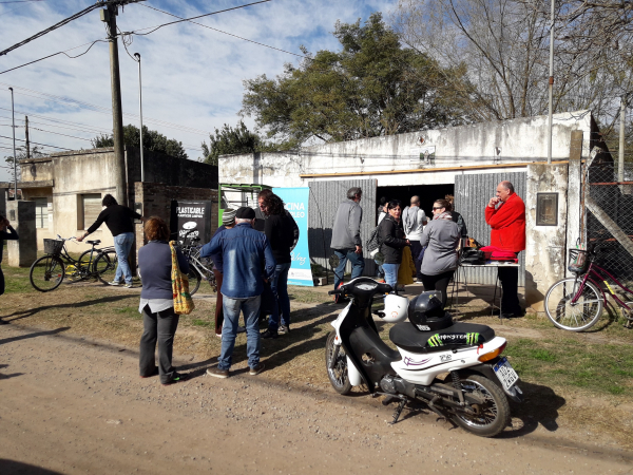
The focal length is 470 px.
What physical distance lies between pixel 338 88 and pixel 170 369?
22.6 metres

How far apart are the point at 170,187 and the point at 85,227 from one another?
5.95 m

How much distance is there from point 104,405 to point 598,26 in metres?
10.2

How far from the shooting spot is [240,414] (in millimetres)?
4152

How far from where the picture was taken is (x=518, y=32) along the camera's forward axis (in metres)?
15.7

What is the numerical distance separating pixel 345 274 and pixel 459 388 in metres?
8.30

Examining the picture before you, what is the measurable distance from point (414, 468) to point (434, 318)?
1.10 metres

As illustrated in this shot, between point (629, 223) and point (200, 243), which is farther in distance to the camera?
point (200, 243)

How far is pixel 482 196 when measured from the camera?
34.8 feet

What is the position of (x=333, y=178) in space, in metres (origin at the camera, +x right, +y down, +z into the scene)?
(0.48, -1.61, 12.81)

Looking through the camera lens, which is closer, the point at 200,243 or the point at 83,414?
the point at 83,414

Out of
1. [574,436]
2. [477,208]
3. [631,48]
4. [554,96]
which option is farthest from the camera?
[554,96]

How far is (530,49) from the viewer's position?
11633mm

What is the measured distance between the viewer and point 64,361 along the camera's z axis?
5.63 metres

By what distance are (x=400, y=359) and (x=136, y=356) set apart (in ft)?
11.6

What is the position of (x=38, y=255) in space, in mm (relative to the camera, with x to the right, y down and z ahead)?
(-9550, 634, 16047)

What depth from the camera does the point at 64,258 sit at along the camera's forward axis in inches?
399

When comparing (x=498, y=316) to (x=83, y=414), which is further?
(x=498, y=316)

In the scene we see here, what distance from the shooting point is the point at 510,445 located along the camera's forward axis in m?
3.49

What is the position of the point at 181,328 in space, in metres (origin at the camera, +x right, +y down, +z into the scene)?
(-1.98, 1.35, 6.89)

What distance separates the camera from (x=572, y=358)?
207 inches

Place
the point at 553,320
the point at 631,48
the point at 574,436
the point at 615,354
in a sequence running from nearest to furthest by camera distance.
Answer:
1. the point at 574,436
2. the point at 615,354
3. the point at 553,320
4. the point at 631,48

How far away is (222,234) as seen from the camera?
4941 millimetres
